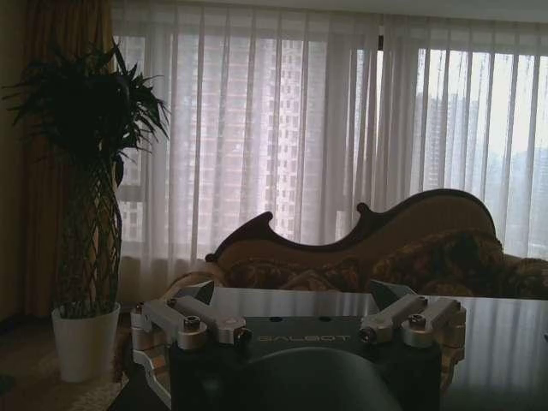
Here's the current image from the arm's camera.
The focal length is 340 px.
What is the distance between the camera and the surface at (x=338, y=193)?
253 cm
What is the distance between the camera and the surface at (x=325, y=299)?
66 cm
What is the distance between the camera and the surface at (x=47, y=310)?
232 cm
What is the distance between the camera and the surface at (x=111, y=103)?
166 cm
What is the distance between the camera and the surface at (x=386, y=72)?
252 cm
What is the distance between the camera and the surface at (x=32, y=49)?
224 cm
